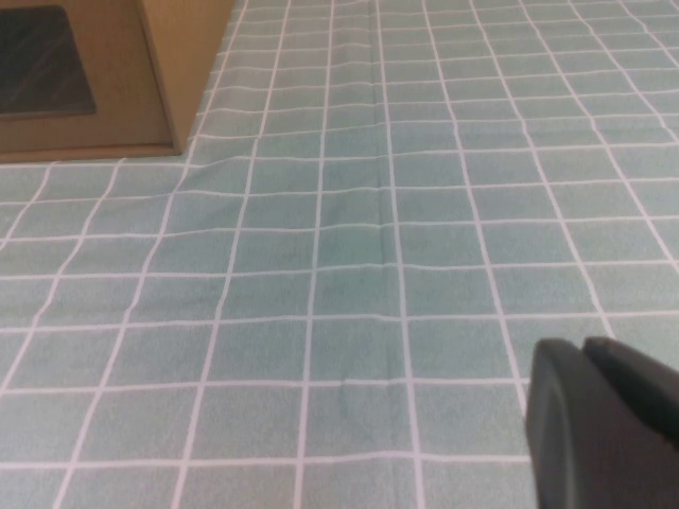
Question: I'm checking: the point at column 320, row 313 further than 15 cm from the camera? Yes or no?
Answer: yes

Question: How far is the point at column 167, row 100 from where the picture was taken (centimetres)?
Answer: 42.3

Question: Report the depth value at the point at column 394, row 212. Give it in centimetres.
Answer: 36.9

Question: Give an estimate of the distance between the point at column 167, row 100 and the point at column 274, row 100. Give it in centimetres.
Answer: 9.2

Question: Which would the camera see as farther away: the point at column 640, row 27 or the point at column 574, row 100?
Answer: point at column 640, row 27

Question: what's the real distance the point at column 320, row 313 to the point at column 574, row 100
Give it in centimetres.
Answer: 26.6

